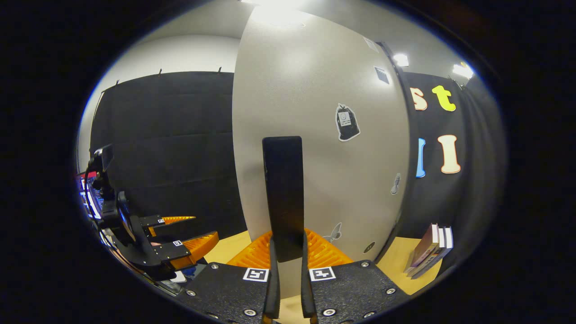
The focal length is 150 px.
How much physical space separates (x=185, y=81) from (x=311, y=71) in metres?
0.64

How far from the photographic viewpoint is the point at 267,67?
10.6 cm

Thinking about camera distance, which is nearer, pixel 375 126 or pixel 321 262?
pixel 321 262

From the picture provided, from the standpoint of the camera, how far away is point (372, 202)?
0.20 metres

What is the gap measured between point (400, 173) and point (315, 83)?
26.0 cm

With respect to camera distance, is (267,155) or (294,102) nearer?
(267,155)

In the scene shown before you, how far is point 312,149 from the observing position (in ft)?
0.46

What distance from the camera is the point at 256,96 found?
110 mm

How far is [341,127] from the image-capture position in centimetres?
15.4

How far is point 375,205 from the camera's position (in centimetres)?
20.8

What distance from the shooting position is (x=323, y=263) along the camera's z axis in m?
0.07

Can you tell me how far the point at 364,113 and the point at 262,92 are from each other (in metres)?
0.14

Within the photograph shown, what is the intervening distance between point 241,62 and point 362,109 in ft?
0.53

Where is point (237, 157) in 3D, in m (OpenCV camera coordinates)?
(-0.041, -0.007, 0.110)

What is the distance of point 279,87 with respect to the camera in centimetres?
11.7

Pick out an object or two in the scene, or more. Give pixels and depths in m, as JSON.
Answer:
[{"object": "cabinet door", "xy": [315, 135], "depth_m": 0.139}]

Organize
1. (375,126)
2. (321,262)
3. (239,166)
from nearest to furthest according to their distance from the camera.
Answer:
(321,262) → (239,166) → (375,126)

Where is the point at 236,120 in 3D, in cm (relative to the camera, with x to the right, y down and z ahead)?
(-4.2, -4.1, 10.6)
